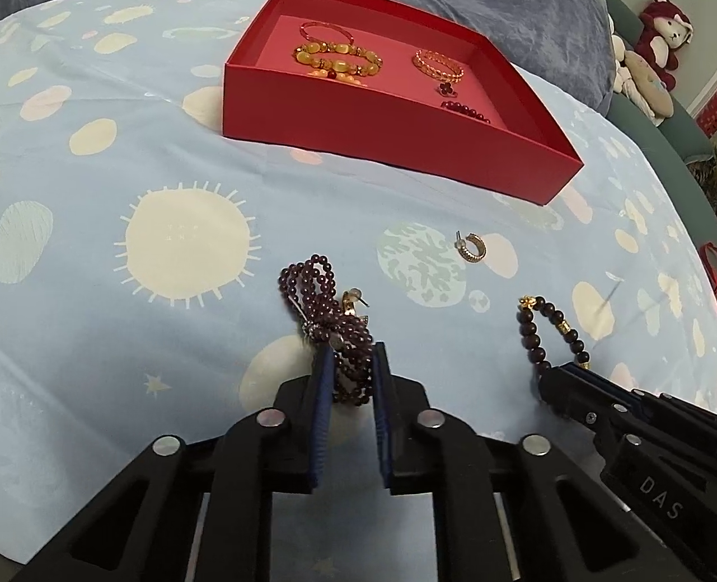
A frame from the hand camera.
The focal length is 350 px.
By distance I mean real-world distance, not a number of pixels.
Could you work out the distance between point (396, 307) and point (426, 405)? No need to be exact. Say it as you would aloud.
seventy-two millimetres
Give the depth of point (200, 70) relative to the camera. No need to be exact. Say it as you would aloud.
one hundred ninety-eight millimetres
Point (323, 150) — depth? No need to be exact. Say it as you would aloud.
one hundred eighty-eight millimetres
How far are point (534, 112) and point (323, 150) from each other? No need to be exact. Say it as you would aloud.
one hundred ninety-seven millimetres
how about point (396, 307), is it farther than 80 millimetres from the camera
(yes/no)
yes
